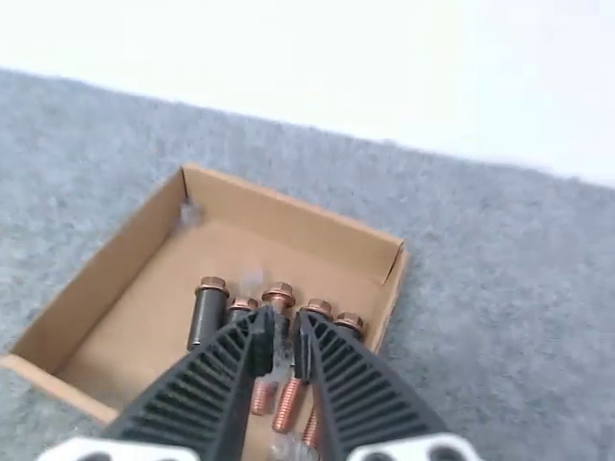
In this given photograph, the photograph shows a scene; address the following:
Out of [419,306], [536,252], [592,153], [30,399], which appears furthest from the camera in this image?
[592,153]

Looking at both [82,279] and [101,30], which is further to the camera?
[101,30]

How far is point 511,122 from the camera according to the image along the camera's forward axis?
14.63 inches

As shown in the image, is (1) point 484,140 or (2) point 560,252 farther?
(1) point 484,140

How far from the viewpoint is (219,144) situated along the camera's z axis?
0.382 meters

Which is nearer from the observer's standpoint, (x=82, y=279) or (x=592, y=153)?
(x=82, y=279)

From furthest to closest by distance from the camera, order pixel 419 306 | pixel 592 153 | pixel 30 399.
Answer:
pixel 592 153
pixel 419 306
pixel 30 399

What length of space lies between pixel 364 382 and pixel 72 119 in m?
0.395

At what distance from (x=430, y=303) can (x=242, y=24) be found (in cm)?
26.3

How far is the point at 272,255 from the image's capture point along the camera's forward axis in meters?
0.301

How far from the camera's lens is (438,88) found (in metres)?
0.362

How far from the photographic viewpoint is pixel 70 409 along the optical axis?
0.749ft

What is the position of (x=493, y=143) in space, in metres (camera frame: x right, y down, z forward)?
(0.158, -0.079, 0.390)

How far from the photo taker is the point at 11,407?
0.227 meters

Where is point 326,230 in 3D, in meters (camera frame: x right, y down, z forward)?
(0.006, 0.000, 0.282)

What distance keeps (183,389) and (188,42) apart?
14.00 inches

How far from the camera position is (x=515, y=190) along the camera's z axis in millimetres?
370

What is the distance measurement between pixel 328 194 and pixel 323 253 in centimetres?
7.0

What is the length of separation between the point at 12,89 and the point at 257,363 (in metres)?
0.438

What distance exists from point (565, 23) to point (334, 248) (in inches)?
8.95

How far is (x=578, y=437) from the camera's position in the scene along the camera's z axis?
0.239 metres

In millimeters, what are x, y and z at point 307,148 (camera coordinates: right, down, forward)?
(-8, -74, 388)

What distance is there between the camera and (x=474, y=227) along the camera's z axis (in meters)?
0.339
